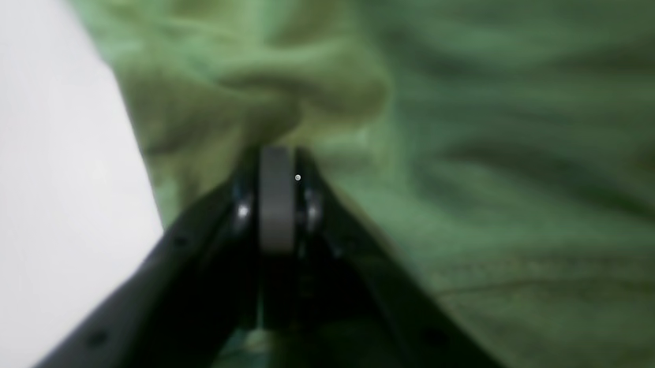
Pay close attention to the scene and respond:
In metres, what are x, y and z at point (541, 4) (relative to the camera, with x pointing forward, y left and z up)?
(0.148, -0.067, 0.057)

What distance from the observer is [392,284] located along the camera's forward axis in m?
0.075

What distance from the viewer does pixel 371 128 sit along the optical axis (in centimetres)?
13.7

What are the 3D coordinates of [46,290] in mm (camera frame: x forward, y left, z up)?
(118, 84, -32)

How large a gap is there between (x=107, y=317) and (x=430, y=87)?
115mm

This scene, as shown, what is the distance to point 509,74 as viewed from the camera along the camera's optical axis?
0.469 ft

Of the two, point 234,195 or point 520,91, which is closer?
point 234,195

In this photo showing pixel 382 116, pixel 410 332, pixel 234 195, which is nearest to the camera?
pixel 410 332

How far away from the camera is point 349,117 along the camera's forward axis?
13.6 centimetres

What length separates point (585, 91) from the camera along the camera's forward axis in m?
0.146

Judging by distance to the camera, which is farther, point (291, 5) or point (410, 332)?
point (291, 5)

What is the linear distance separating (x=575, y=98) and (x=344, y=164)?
0.075 m

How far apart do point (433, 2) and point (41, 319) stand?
0.511ft

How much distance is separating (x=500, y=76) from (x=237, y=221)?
0.319 feet

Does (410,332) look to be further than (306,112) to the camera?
No

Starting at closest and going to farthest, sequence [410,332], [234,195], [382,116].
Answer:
[410,332] < [234,195] < [382,116]

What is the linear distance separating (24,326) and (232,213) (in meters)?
0.082

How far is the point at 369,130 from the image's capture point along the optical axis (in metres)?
0.137

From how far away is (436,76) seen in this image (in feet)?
0.464

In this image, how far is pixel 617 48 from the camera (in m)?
0.149

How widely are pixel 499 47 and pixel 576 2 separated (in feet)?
0.098

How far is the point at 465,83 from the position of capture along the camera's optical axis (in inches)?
5.58

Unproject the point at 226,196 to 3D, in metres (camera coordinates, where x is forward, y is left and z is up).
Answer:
(0.100, 0.024, -0.003)
